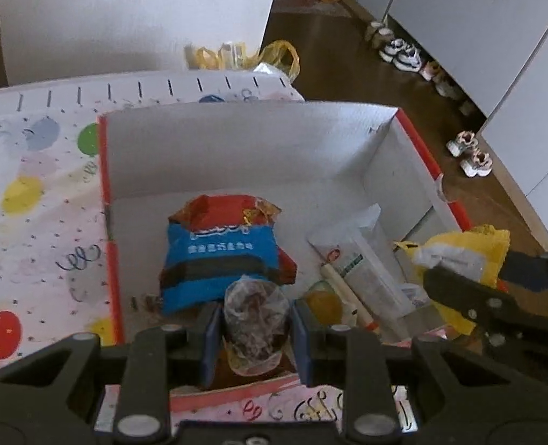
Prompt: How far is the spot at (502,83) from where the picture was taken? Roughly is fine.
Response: 1.6 m

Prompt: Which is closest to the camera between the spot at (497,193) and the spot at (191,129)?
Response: the spot at (191,129)

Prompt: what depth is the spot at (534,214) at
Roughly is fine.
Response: 1.6 m

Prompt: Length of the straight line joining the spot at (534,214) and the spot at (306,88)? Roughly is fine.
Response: 1.2 m

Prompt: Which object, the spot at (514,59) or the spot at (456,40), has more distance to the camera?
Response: the spot at (456,40)

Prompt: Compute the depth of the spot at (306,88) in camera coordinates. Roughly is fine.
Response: 1.8 m

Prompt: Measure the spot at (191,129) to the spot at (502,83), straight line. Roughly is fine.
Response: 1.8 m

